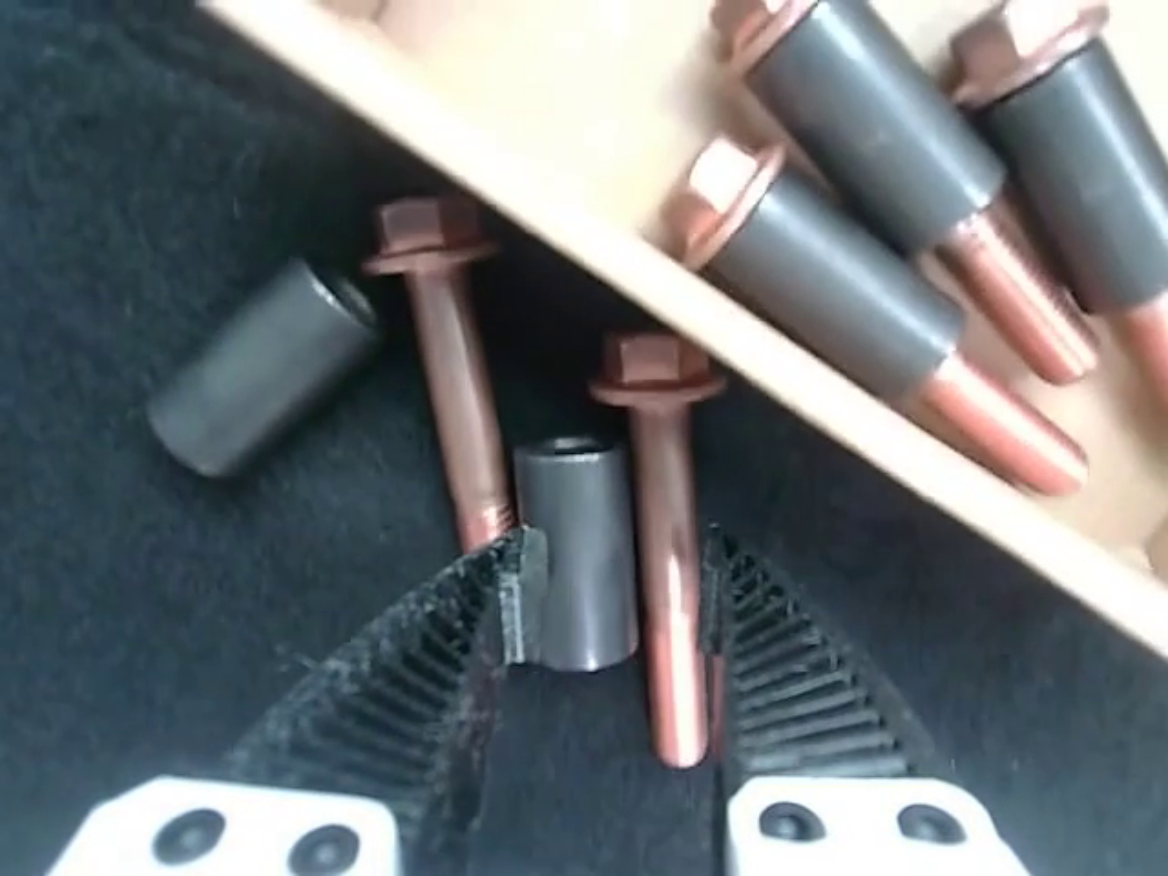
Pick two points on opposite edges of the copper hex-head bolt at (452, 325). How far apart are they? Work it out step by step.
Actual size ≈ 4.8 cm
Edge pixels: (409, 199), (506, 480)
Size in pixels = sqrt((506 - 409)^2 + (480 - 199)^2) = 297 px
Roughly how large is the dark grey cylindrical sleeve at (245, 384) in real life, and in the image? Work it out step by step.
Actual size ≈ 4.1 cm
Edge pixels: (170, 452), (352, 289)
Size in pixels = sqrt((352 - 170)^2 + (452 - 289)^2) = 244 px
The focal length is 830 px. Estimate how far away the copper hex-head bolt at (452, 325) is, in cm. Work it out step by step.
Distance = focal length * actual size / size in pixels = 830 * 4.8 / 297 = 13.4 cm
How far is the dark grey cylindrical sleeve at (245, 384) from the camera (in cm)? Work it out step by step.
Distance = focal length * actual size / size in pixels = 830 * 4.1 / 244 = 13.9 cm
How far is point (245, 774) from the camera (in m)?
0.081
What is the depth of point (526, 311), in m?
0.144
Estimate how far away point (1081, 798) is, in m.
0.150
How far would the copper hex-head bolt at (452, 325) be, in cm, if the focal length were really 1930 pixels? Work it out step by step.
Distance = focal length * actual size / size in pixels = 1930 * 4.8 / 297 = 31.2 cm
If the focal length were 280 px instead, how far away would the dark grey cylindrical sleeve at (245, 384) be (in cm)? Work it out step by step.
Distance = focal length * actual size / size in pixels = 280 * 4.1 / 244 = 4.7 cm
